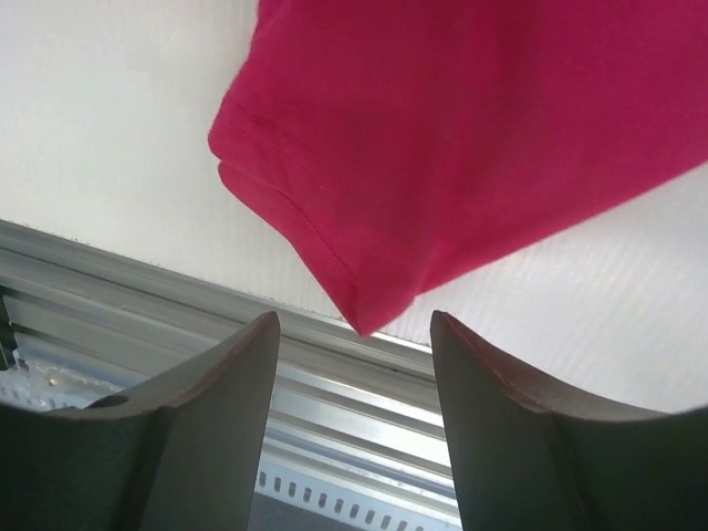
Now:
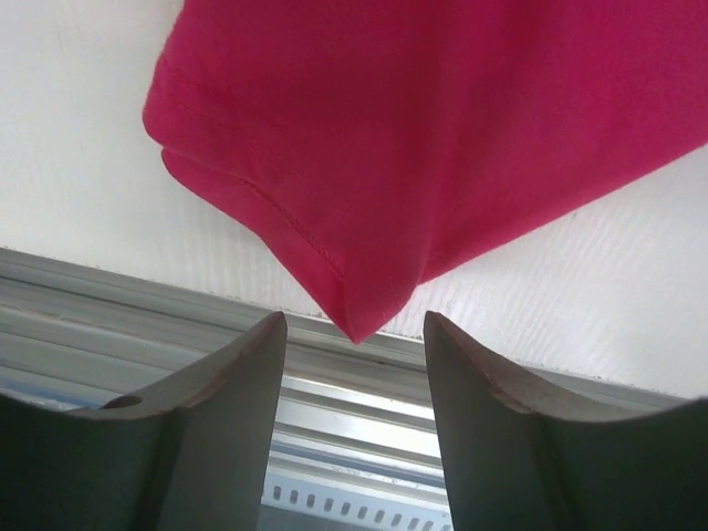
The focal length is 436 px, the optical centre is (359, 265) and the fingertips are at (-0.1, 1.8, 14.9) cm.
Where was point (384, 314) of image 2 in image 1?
[390, 316]
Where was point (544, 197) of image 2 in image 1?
[533, 221]
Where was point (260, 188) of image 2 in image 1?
[293, 200]
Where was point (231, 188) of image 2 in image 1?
[270, 199]
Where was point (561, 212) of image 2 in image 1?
[548, 236]
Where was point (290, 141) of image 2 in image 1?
[319, 163]
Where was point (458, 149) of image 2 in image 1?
[458, 176]
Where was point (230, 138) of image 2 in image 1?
[270, 156]
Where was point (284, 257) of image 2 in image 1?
[310, 261]
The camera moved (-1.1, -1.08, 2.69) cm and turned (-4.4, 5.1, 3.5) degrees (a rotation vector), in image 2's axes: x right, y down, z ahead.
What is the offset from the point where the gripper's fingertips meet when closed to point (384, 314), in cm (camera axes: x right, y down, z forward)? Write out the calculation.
In image 1: (390, 316)
Lens distortion: small
Corrected for the turn = (390, 316) rotated by (4.4, -5.1, -3.5) degrees = (353, 281)
Disparity in y = 281 - 314 = -33 px
Pixels from centre = 281 - 265 = 16 px
Depth = (focal length * move down - pixels from centre * move ahead) / disparity = (436 * (-1.08) - 16 * 2.69) / (-33) = (-470.88 - 43.04) / (-33) = -513.92 / (-33) = 15.6 cm
Right of the camera = (x - centre x) * depth / focal length = (384 - 359) * 15.6 / 436 = 0.9 cm
Down from the camera = (y - centre y) * depth / focal length = (314 - 265) * 15.6 / 436 = 1.8 cm
From the fingertips = (right, down, depth) - fingertips = (0.9, 1.8, 15.6) - (-0.1, 1.8, 14.9) = (1.0, 0.0, 0.7) cm
Would closing now pinch that exact spot? yes
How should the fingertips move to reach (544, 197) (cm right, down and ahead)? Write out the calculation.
In image 1: (533, 221)
Lens distortion: small
Corrected for the turn = (533, 221) rotated by (4.4, -5.1, -3.5) degrees = (487, 179)
Disparity in x = 487 - 544 = -57 px
Pixels from centre = 487 - 359 = 128 px
Depth = (focal length * move right - pixels from centre * move ahead) / disparity = (436 * (-1.1) - 128 * 2.69) / (-57) = (-479.6 - 344.32) / (-57) = -823.92 / (-57) = 14.5 cm
Right of the camera = (x - centre x) * depth / focal length = (544 - 359) * 14.5 / 436 = 6.2 cm
Down from the camera = (y - centre y) * depth / focal length = (197 - 265) * 14.5 / 436 = -2.3 cm
From the fingertips = (right, down, depth) - fingertips = (6.2, -2.3, 14.5) - (-0.1, 1.8, 14.9) = (6.3, -4.1, -0.4) cm
Would closing now pinch that exact spot? no
